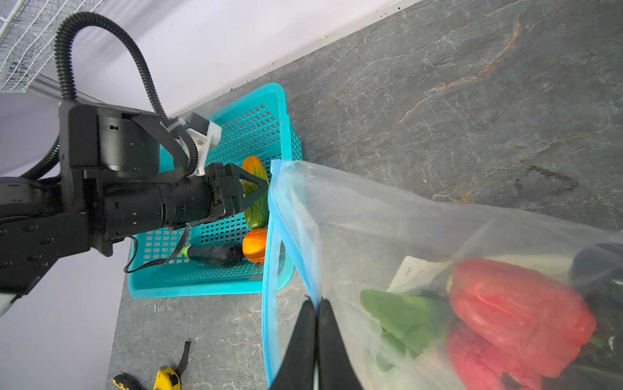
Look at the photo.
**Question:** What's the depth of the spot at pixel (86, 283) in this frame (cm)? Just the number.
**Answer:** 55.2

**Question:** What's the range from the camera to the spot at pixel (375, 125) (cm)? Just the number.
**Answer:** 34.1

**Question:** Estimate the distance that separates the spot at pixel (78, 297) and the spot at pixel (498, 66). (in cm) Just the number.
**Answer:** 95.0

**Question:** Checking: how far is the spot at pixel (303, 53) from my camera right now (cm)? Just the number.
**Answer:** 45.5

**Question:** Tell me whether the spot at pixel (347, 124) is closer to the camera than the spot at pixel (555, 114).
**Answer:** no

